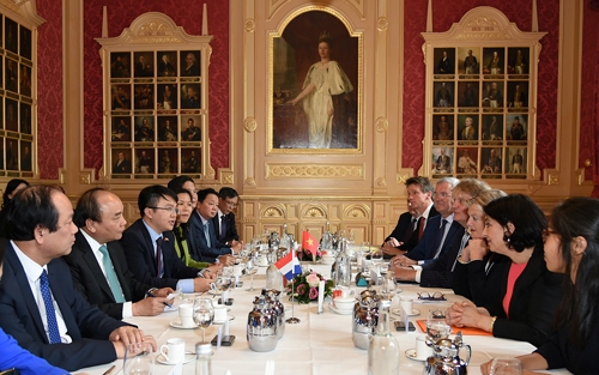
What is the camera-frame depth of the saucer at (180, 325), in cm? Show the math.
Edge pixels: (169, 323), (197, 326)
Real size across the line of sight ≈ 14.8 cm
Size in pixels = sqrt((197 - 169)^2 + (326 - 323)^2) = 28 px
Focal length ≈ 510 px
Distance = focal length * real size / size in pixels = 510 * 14.8 / 28 = 269.6 cm
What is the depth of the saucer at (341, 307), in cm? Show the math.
Edge pixels: (328, 306), (353, 306)
Real size across the line of sight ≈ 14.4 cm
Size in pixels = 353 - 328 = 25 px
Distance = focal length * real size / size in pixels = 510 * 14.4 / 25 = 293.8 cm
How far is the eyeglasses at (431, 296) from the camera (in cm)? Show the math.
Edge pixels: (417, 296), (444, 296)
Real size across the line of sight ≈ 17.8 cm
Size in pixels = 444 - 417 = 27 px
Distance = focal length * real size / size in pixels = 510 * 17.8 / 27 = 336.2 cm
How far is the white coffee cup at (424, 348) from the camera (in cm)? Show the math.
Edge pixels: (423, 335), (423, 360)
Real size across the line of sight ≈ 10.5 cm
Size in pixels = 360 - 335 = 25 px
Distance = focal length * real size / size in pixels = 510 * 10.5 / 25 = 214.2 cm
